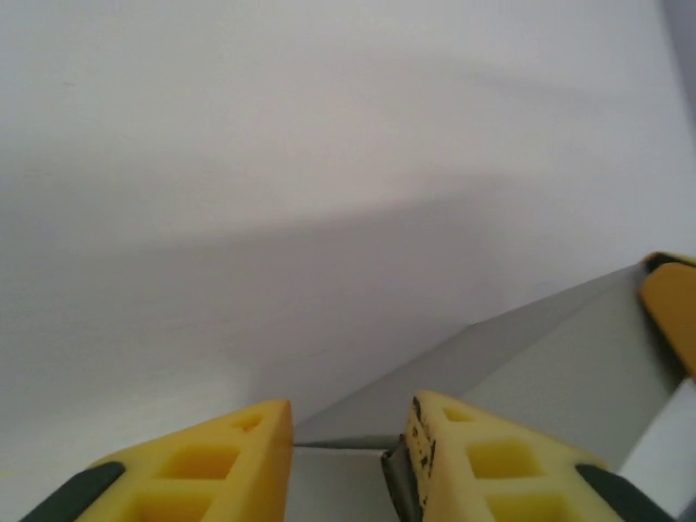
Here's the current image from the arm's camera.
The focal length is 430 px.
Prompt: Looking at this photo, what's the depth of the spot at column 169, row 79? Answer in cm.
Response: About 17.5 cm.

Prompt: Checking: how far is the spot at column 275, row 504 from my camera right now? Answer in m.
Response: About 0.076 m.

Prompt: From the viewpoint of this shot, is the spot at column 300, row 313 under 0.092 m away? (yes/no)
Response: No.

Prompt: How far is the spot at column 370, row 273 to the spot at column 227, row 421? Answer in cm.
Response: About 14.0 cm.

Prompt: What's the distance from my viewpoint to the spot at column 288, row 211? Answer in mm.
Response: About 195 mm.

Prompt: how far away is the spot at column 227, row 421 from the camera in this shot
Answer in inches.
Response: About 3.1 in.

